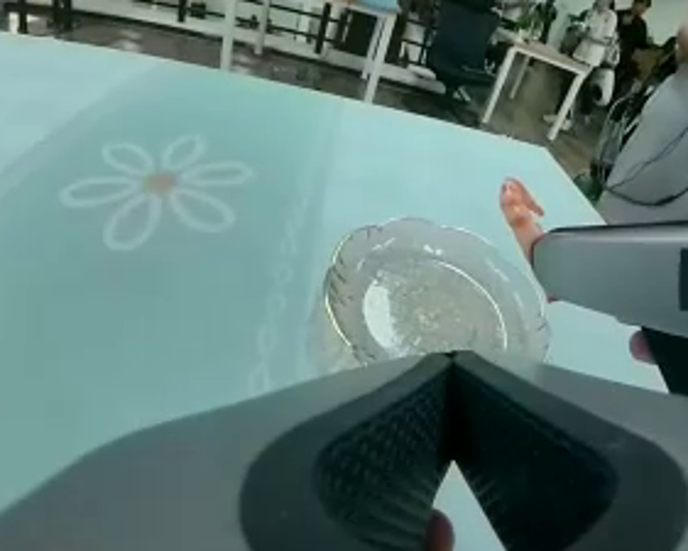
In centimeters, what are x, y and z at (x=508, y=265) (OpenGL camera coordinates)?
(13.0, 0.4, -28.0)

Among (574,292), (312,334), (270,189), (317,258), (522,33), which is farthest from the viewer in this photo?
(522,33)

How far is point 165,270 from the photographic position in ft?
0.839

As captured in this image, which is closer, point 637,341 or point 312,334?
point 637,341

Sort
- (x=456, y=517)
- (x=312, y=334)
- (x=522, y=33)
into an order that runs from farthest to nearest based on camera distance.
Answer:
(x=522, y=33) > (x=312, y=334) > (x=456, y=517)

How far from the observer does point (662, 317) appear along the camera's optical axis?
0.083m

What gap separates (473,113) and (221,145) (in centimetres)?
277.6

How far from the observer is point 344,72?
2.645 metres

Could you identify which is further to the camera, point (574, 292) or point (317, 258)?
point (317, 258)

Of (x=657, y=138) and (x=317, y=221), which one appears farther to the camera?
(x=657, y=138)

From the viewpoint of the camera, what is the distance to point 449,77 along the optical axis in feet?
7.156

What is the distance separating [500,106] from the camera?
3.015m

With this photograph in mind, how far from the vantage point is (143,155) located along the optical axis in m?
0.331

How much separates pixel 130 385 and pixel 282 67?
2.738m

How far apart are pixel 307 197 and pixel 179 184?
0.112 m

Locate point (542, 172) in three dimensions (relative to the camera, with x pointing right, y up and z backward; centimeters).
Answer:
(28.9, 14.4, -47.6)

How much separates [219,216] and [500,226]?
0.271m

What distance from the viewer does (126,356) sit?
21.1 centimetres

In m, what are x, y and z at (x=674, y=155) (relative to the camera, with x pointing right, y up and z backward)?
(1.011, 0.329, -0.812)

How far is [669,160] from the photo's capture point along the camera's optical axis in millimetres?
829

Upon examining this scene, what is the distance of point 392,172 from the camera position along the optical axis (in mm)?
396

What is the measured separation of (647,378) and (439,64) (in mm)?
2480

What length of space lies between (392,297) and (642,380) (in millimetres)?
216
